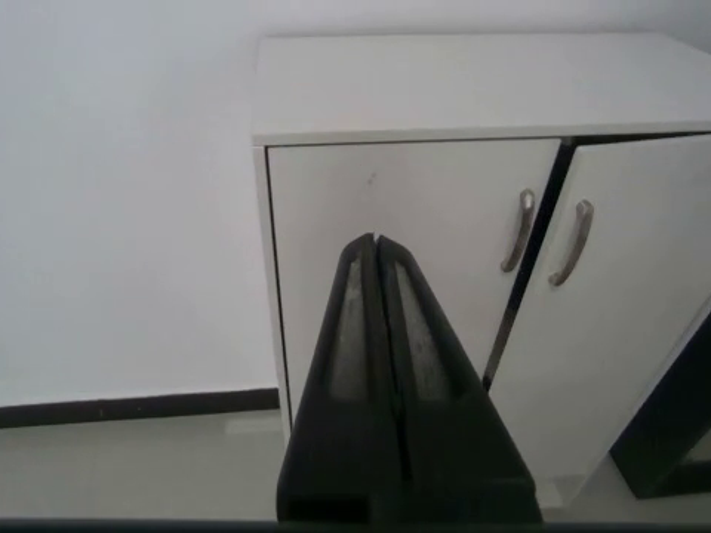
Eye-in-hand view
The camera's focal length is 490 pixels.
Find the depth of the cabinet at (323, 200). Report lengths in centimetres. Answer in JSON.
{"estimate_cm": 38.4}

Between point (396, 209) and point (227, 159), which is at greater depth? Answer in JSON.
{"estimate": "point (227, 159)"}

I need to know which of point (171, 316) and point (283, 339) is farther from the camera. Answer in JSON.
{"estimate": "point (171, 316)"}

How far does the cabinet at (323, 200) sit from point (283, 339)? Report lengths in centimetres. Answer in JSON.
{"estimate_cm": 16.4}

